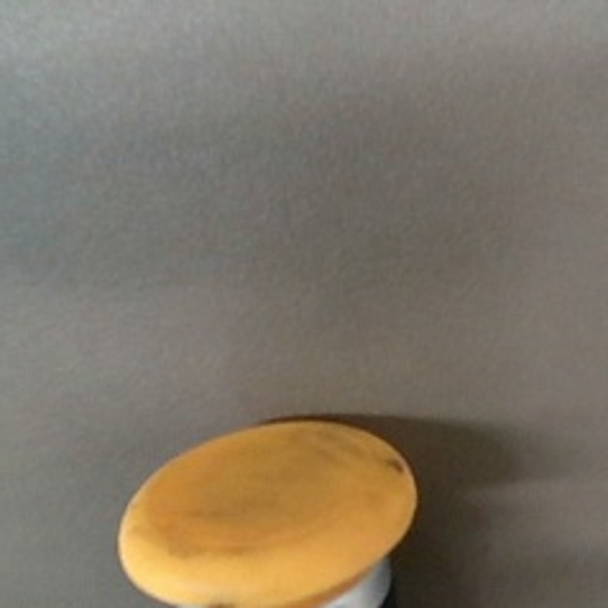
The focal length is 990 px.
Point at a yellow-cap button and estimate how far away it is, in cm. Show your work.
Pixel: (266, 519)
Endpoints: (123, 521), (410, 521)
Span in the image = 410 − 123 = 287 px
Physical span ≈ 3.7 cm
Distance from the camera = focal length × physical span ÷ span in the image = 990 × 3.7 ÷ 287 = 12.8 cm
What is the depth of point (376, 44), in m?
0.123
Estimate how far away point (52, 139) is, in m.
0.136
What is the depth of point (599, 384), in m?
0.133
